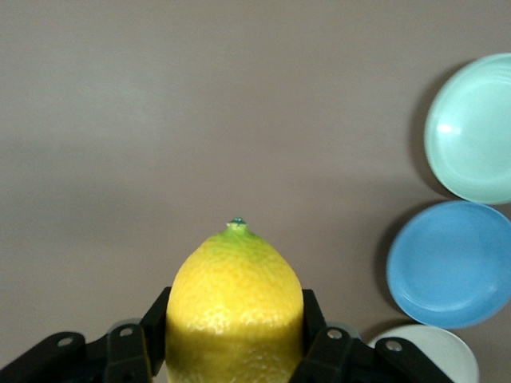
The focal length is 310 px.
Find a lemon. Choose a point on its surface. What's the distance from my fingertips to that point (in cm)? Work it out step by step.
Where the fingertips would meet: at (238, 311), depth ≈ 16.4 cm
Lemon: at (235, 309), depth ≈ 10.9 cm
Forward = object depth − fingertip depth = 10.9 − 16.4 = -5.5 cm
Right of the fingertips ≈ 0.2 cm
Down from the fingertips ≈ -2.2 cm
Distance = √(forward² + right² + down²) = √((-5.5)² + 0.2² + (-2.2)²) = 5.9 cm
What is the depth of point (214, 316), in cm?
10.9
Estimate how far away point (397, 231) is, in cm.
46.7
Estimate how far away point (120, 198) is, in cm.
45.1
